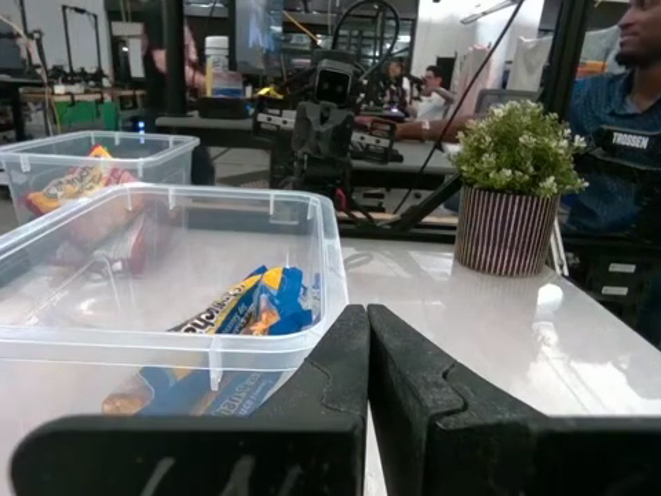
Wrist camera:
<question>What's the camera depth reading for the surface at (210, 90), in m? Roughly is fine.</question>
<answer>About 1.3m</answer>
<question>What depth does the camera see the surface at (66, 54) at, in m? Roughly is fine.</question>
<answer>About 4.2m</answer>
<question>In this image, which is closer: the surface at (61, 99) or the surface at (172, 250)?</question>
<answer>The surface at (172, 250)</answer>
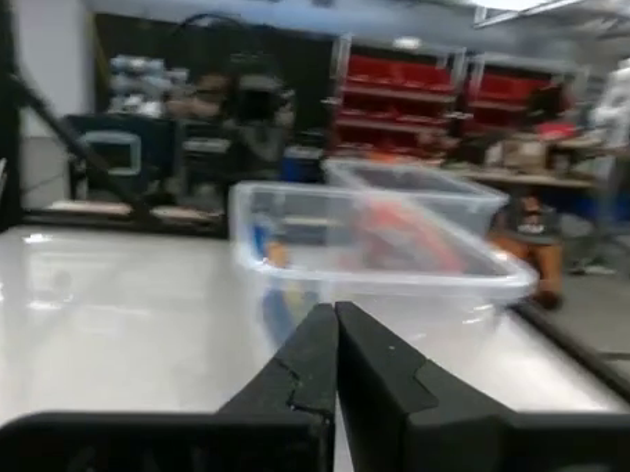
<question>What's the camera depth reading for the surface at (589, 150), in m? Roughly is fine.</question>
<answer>About 3.4m</answer>
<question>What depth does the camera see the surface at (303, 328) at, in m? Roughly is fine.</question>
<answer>About 0.1m</answer>
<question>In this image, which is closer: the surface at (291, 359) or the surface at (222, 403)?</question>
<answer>The surface at (291, 359)</answer>
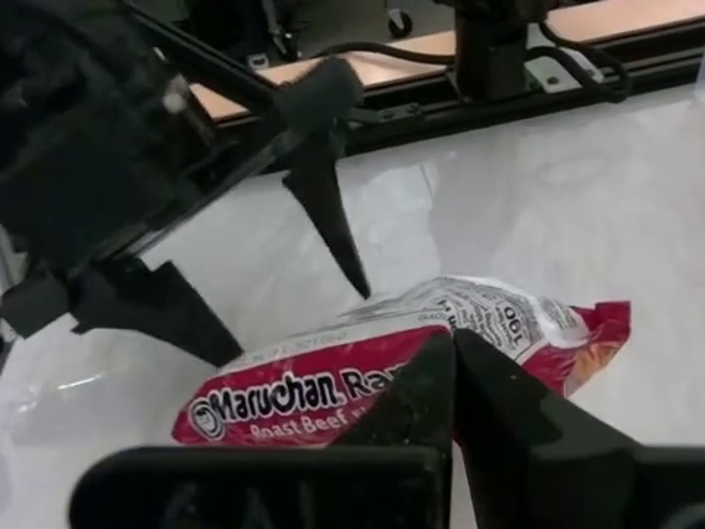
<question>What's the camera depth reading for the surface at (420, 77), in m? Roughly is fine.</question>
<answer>About 0.4m</answer>
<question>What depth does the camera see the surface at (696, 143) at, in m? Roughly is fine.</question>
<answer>About 0.3m</answer>
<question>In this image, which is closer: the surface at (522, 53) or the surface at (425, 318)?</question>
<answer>The surface at (425, 318)</answer>
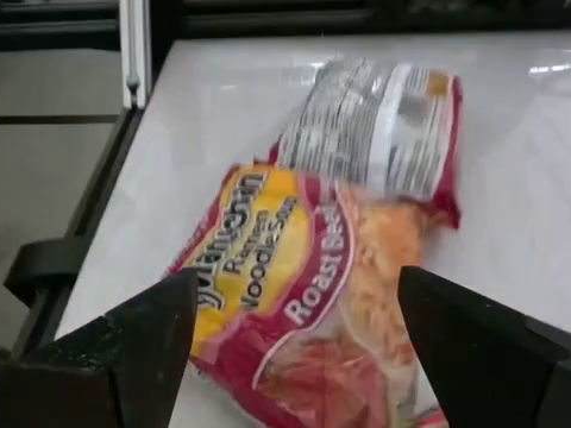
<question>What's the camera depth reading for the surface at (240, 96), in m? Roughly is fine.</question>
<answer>About 0.3m</answer>
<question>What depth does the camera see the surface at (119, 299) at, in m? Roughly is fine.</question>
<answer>About 0.2m</answer>
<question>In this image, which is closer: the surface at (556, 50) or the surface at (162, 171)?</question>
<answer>The surface at (162, 171)</answer>
